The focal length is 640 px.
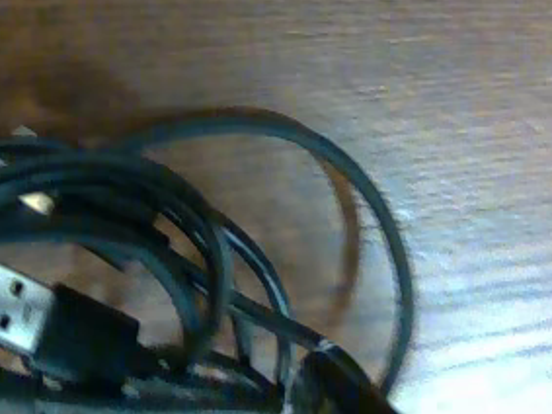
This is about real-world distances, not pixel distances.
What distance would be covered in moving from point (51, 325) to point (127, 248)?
2.1 cm

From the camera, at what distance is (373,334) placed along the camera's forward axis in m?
0.173

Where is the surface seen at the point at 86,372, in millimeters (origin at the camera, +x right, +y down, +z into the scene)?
(-31, 28, 104)

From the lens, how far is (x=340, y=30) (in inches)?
5.36

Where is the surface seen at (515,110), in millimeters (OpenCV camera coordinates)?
(57, -24, 169)

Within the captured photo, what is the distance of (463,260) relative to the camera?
179 millimetres

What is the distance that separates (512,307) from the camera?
0.195 meters

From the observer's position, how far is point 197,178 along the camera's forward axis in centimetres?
13.2

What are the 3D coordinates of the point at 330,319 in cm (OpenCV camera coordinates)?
(1.2, 2.7, 16.4)

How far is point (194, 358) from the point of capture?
11.9cm

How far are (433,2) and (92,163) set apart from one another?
85mm

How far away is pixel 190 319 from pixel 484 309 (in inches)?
3.90

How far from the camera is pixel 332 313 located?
16.4 cm

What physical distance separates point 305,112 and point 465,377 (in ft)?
0.330

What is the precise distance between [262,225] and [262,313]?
0.019 metres

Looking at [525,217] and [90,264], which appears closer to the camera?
[90,264]

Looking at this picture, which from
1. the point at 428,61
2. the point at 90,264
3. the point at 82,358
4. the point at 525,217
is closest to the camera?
the point at 82,358

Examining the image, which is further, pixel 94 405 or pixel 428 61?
pixel 428 61

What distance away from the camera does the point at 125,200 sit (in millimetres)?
113

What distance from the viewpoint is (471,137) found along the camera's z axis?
16.5 cm

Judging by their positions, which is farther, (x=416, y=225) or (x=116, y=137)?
(x=416, y=225)

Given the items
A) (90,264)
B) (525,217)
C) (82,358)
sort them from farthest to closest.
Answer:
(525,217), (90,264), (82,358)

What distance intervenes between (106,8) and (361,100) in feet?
0.202
